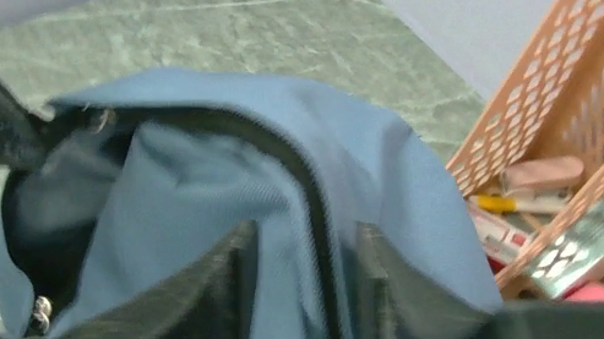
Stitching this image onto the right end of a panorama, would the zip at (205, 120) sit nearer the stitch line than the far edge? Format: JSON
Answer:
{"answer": "yes"}
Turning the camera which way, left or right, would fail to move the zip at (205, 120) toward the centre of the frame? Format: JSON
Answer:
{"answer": "right"}
